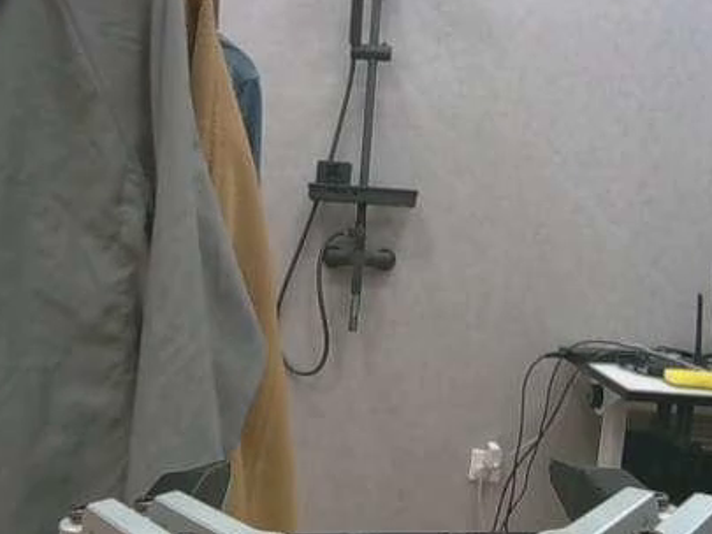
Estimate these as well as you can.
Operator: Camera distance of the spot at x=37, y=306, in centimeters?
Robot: ~45.8 cm
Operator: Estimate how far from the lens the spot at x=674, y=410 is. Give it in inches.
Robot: ~57.8 in
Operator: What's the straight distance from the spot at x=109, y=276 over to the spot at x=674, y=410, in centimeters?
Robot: ~134.7 cm
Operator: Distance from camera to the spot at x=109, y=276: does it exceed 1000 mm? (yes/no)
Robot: no
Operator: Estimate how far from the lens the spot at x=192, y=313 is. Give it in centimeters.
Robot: ~44.6 cm
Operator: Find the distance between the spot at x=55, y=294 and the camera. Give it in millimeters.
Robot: ~461 mm
